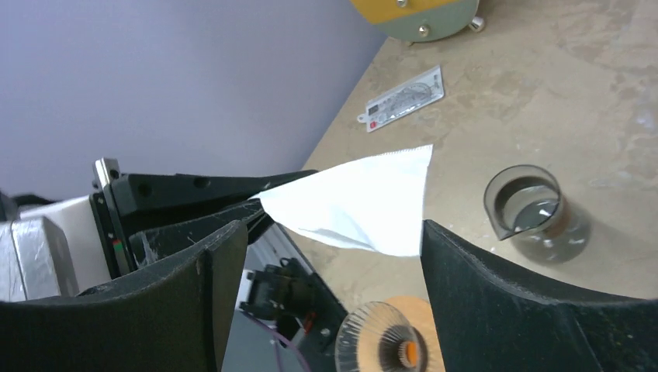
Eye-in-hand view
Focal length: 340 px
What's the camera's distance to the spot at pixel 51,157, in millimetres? 589
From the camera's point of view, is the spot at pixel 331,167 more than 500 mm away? yep
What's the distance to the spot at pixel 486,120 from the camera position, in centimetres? 54
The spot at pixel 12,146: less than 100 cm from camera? yep
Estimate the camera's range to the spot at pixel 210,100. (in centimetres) 68
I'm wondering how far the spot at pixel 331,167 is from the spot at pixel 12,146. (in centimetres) 57
